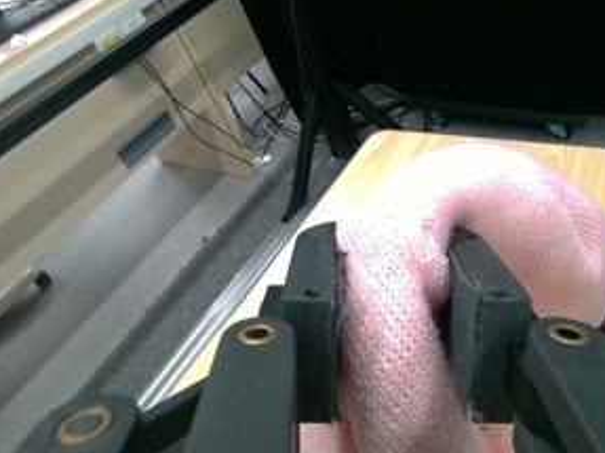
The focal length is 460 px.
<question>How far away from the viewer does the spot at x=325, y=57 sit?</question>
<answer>about 54.3 inches</answer>
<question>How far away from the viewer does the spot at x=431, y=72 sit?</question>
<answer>about 57.9 inches</answer>
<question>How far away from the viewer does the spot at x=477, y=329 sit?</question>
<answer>about 3.0 inches</answer>
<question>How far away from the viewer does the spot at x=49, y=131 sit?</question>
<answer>about 47.6 inches</answer>
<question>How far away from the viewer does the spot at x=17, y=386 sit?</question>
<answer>about 55.3 inches</answer>
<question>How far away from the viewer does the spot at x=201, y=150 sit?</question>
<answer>about 70.6 inches</answer>
